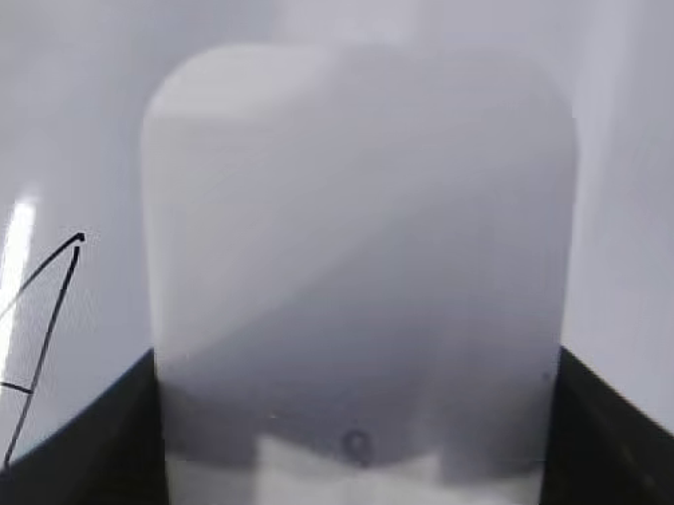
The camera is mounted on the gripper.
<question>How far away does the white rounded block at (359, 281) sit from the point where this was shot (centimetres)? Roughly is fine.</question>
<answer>10</answer>
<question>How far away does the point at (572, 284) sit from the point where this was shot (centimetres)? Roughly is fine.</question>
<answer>27</answer>
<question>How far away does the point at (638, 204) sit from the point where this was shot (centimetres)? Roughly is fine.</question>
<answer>27</answer>
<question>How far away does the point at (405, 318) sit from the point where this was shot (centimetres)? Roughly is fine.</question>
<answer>10</answer>
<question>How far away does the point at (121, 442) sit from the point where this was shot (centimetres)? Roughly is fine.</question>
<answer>9</answer>
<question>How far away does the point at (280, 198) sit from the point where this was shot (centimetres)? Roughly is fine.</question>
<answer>10</answer>
